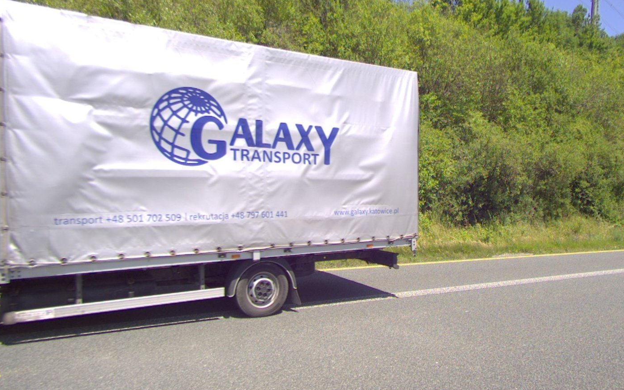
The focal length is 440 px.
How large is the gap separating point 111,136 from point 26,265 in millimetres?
1448

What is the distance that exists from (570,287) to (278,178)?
18.2 ft

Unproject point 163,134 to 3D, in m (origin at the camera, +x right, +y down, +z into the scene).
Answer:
(-1.56, -0.61, 4.78)

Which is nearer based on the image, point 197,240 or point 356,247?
point 197,240

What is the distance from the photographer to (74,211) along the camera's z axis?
463 centimetres

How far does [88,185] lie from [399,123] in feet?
13.1

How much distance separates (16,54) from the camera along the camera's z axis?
4.47 m

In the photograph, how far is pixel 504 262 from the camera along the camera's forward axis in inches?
403

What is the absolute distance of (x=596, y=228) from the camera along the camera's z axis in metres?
18.2

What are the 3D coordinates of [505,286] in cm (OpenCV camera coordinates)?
(338, 154, 746)

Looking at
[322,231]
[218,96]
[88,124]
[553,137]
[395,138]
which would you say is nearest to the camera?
[88,124]

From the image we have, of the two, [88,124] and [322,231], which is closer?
[88,124]

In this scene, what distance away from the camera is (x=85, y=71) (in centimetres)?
461

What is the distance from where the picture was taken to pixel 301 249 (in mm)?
5631

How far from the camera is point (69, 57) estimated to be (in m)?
4.53

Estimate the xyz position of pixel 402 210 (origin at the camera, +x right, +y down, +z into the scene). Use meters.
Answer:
(1.32, 0.22, 6.32)

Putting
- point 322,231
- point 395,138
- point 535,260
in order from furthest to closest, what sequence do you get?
point 535,260, point 395,138, point 322,231

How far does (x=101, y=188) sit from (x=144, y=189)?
44 cm

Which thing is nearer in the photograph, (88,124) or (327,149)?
(88,124)

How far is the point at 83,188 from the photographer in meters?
4.83

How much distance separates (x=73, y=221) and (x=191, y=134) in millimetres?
1437

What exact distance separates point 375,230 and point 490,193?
1176cm

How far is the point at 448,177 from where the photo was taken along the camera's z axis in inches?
262
